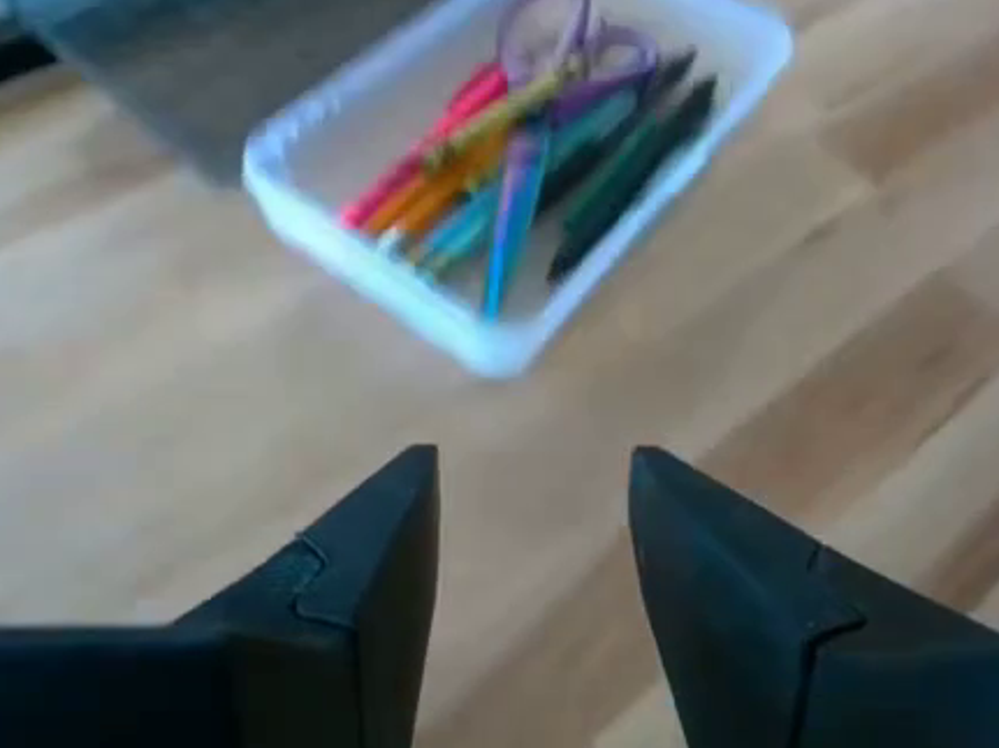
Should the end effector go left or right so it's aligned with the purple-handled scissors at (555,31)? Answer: Should be right.
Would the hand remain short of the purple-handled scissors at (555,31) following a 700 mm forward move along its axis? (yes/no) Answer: No.
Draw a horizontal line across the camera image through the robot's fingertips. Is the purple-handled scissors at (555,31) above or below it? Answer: The purple-handled scissors at (555,31) appears above the robot's fingertips in the camera image.
